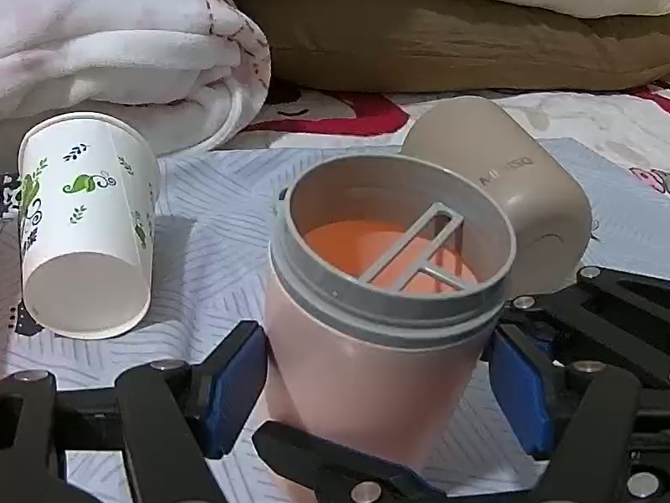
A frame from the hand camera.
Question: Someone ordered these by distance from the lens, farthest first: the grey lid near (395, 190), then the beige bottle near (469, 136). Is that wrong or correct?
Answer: Wrong

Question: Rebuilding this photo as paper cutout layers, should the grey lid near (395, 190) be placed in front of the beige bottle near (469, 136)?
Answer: Yes

